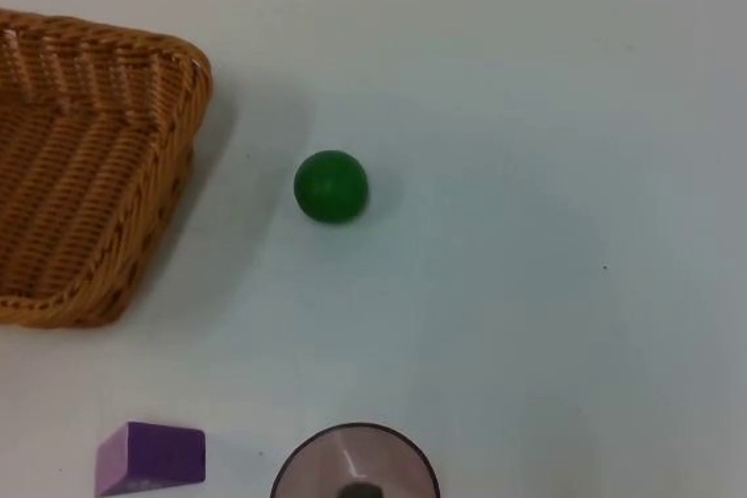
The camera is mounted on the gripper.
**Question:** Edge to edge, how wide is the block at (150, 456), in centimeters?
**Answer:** The width of the block at (150, 456) is 3.4 centimeters.

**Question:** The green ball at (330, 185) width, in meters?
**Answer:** From the image, the width of the green ball at (330, 185) is estimated at 0.044 meters.

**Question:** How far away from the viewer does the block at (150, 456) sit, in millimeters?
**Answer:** Seen from the camera, the block at (150, 456) lies at a depth of 413 millimeters.

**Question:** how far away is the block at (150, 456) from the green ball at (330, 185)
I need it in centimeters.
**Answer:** The real-world distance between the green ball at (330, 185) and the block at (150, 456) is approximately 18.1 centimeters.

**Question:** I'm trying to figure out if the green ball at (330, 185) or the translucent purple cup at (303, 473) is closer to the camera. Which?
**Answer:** Looking at the green ball at (330, 185) and the translucent purple cup at (303, 473), the camera sits closer to the translucent purple cup.

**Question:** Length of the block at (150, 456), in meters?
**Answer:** A ruler laid along the block at (150, 456) would read about 0.057 meters.

